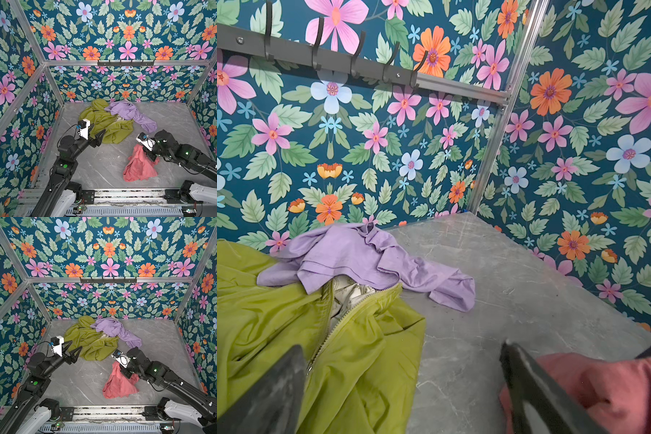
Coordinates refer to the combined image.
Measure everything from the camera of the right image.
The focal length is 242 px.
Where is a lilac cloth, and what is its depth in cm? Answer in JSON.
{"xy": [360, 259], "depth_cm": 46.0}
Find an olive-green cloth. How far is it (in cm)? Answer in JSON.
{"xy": [224, 337], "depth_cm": 30.5}
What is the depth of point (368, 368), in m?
0.339
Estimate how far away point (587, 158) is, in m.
0.684
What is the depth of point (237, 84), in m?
0.419
